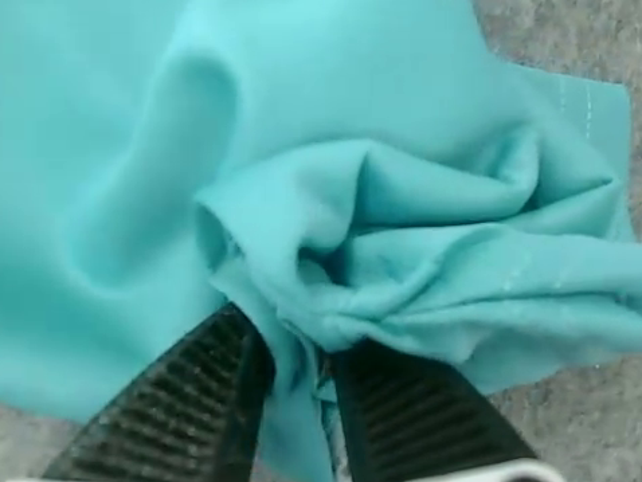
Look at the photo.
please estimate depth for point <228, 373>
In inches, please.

4.0

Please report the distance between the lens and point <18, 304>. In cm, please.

12.2

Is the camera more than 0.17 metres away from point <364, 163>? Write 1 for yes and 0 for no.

0

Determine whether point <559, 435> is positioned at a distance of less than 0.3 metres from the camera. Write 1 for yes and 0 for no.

1

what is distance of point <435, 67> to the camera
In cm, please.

12.1

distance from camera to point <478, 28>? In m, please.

0.123

